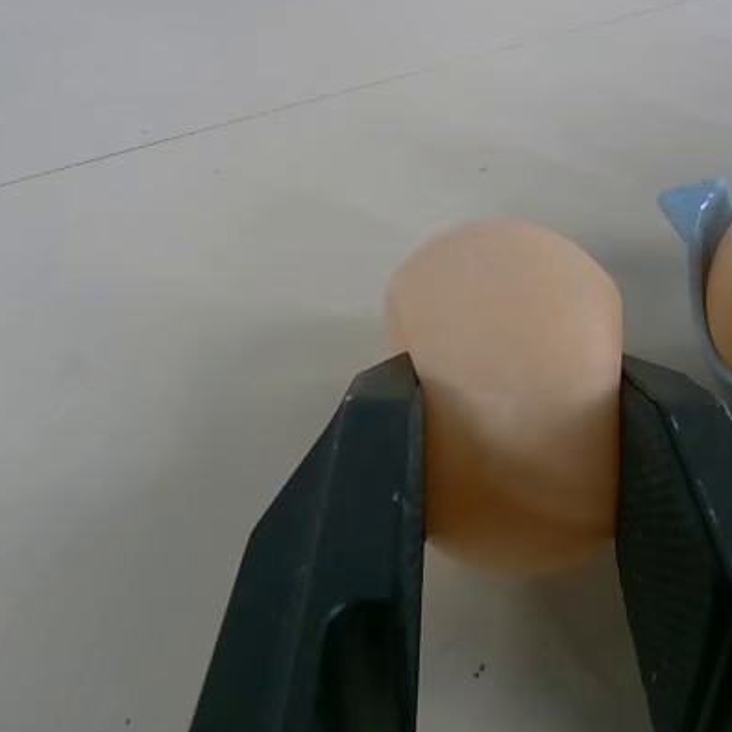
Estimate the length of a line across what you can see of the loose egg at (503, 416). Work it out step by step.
Actual span ≈ 4.6 cm
Edges: (503, 220), (503, 564)
Apparent span = 564 - 220 = 344 px
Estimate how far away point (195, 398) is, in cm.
12.1
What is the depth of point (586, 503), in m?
0.088
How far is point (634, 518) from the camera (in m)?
0.085
